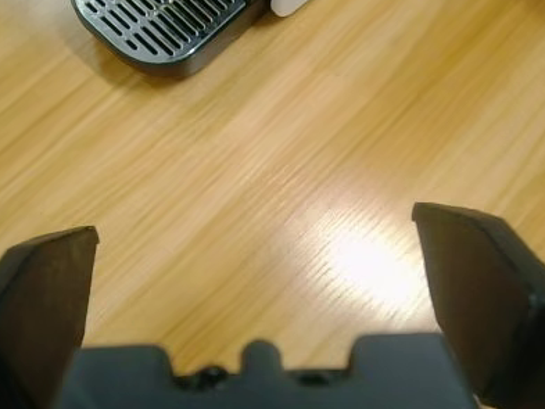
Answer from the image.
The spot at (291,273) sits 23.7 centimetres from the camera.
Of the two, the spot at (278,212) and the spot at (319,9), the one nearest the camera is the spot at (278,212).
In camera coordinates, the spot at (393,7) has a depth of 30.1 centimetres.
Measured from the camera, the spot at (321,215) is 25.0 centimetres away.
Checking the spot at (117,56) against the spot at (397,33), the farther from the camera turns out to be the spot at (397,33).
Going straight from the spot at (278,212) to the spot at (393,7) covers 16.5 centimetres.
